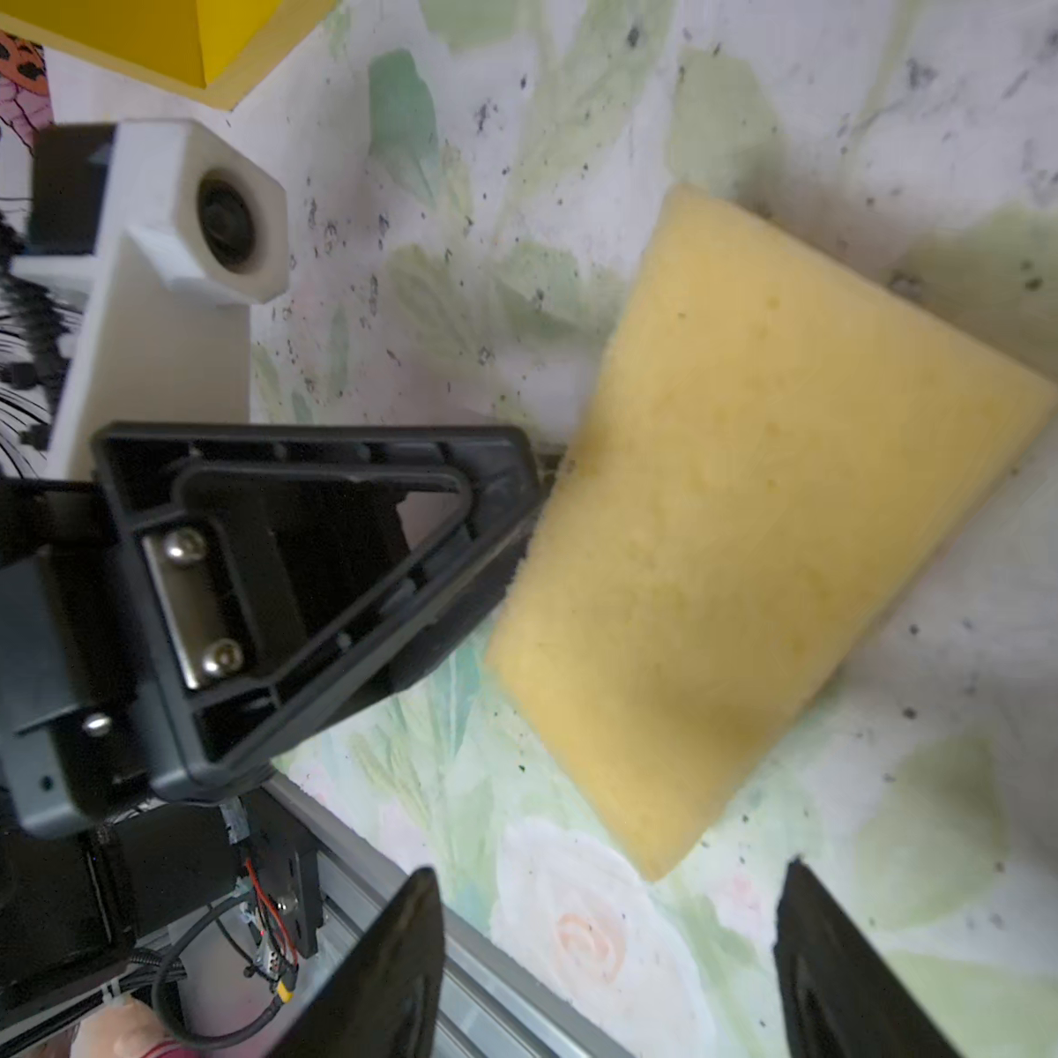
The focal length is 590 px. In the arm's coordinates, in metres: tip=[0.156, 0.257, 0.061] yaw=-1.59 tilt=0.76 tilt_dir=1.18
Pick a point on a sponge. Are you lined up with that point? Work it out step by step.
Sponge: pixel (798, 435)
Spot straight below the gripper: (710, 802)
Gap right in the picture ≈ 0.013 m
Gap up in the picture ≈ 0.067 m
Picture right, in the arm's axes = (cos(yaw), sin(yaw)) = (cos(-1.59), sin(-1.59)) = (-0.019, -1.000)
Picture up, in the arm's axes = (-sin(yaw), cos(yaw)) = (1.000, -0.019)
Move = gap right × picture right + gap up × picture up = 0.013 × (-0.019, -1.000) + 0.067 × (1.000, -0.019) = (0.067, -0.014) m
Target = tip + move = (0.156, 0.257) + (0.067, -0.014) = (0.223, 0.243) m
Length of the move = √(0.067² + (-0.014)²) = 0.068 m
Lined up (within 0.02 m)? 0.068 ≥ 0.02, so no
